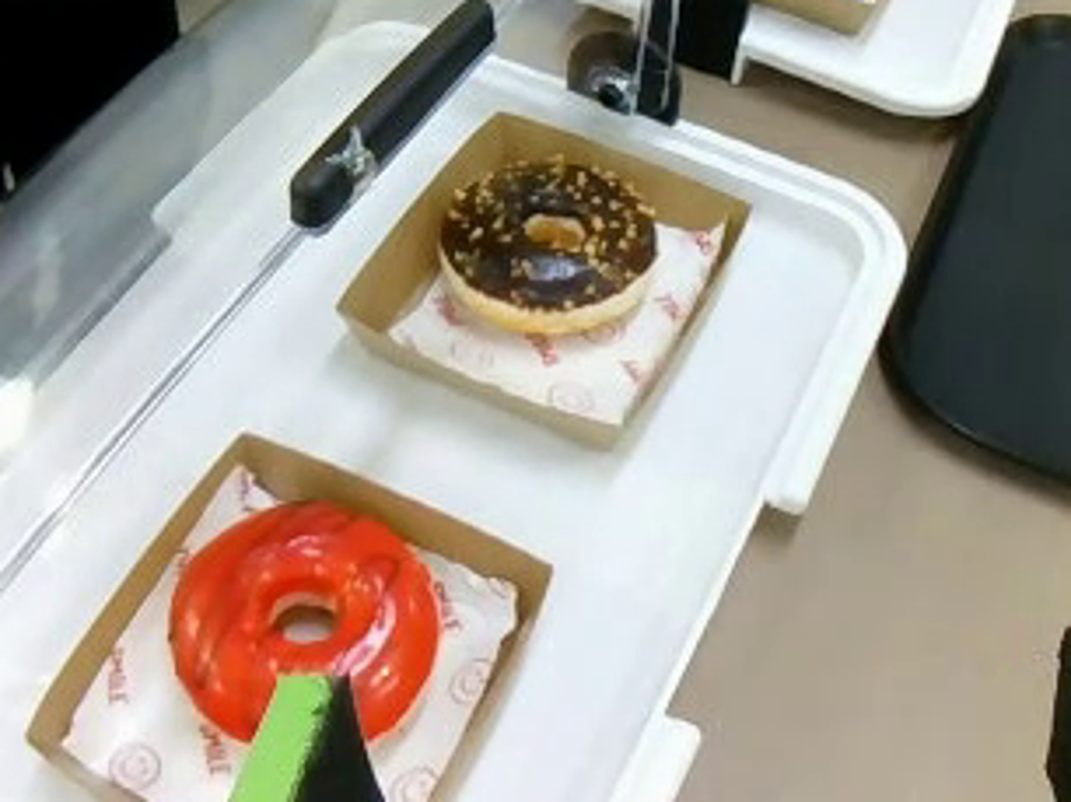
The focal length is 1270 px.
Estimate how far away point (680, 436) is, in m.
0.511
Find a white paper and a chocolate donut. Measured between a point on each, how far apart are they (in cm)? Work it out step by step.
White paper: pixel (141, 737), depth ≈ 40.0 cm
Chocolate donut: pixel (547, 239), depth ≈ 54.1 cm
Gap in the image plane ≈ 22.2 cm
Depth gap = 54.1 − 40.0 = 14.1 cm
Distance = √(gap in the image plane² + depth gap²) = √(22.2² + 14.1²) = 26.3 cm
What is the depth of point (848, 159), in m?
0.636
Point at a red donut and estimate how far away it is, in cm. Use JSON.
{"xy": [313, 555], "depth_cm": 41.5}
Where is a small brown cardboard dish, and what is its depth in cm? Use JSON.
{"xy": [397, 274], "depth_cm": 52.3}
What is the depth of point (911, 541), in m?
0.492
